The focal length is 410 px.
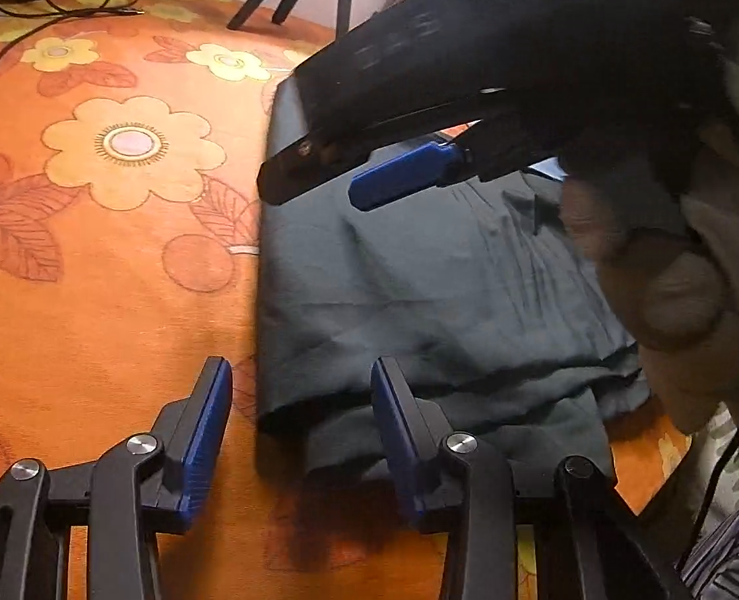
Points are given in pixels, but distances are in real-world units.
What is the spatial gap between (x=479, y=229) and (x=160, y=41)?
0.977 ft

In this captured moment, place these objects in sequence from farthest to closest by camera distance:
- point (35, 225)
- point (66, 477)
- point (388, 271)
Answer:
1. point (388, 271)
2. point (35, 225)
3. point (66, 477)

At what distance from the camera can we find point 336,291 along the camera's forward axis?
0.539ft

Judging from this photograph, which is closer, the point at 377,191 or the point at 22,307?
the point at 22,307

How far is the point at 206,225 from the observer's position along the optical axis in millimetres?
172

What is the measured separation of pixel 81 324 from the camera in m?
0.117

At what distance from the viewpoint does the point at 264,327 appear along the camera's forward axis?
0.468ft

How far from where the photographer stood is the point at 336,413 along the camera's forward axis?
13.0cm

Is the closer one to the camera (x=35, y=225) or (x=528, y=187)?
(x=35, y=225)

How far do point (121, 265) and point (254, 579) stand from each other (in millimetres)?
126

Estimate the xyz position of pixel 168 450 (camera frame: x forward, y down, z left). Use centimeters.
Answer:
(7.5, 3.3, 4.1)

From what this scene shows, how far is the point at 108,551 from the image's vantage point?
0.045 m

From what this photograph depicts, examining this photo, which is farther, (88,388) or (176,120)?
(176,120)

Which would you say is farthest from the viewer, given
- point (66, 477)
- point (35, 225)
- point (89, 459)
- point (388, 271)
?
point (388, 271)

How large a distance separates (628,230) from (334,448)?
109 millimetres

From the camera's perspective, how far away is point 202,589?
0.299 ft

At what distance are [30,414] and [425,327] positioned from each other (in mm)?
160

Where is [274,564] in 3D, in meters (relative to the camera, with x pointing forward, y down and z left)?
(0.107, 0.085, 0.026)

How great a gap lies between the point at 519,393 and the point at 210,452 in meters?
0.151

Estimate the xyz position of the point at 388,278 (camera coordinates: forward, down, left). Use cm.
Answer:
(19.0, -1.0, -0.9)

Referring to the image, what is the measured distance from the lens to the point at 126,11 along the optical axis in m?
0.263

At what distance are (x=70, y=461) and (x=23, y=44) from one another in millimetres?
314

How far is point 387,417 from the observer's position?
0.336ft
